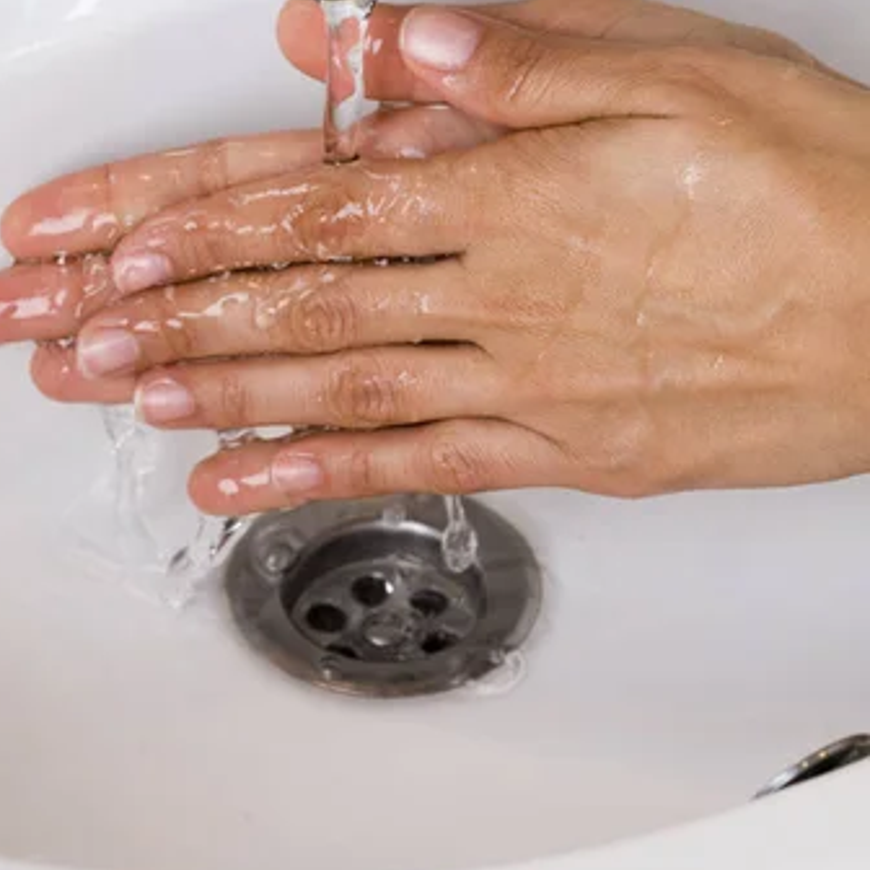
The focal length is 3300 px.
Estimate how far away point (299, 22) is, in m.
0.697
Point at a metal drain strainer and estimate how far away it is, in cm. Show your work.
Position in the image: (381, 596)
Edges: (226, 589), (537, 607)
Span in pixels = √((537 − 226)² + (607 − 589)²) = 312 px
Actual span ≈ 7.0 cm
Depth = focal length × actual span ÷ span in pixels = 3300 × 7.0 ÷ 312 = 74.0 cm
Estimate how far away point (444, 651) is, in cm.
72.3
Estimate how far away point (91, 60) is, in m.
0.700
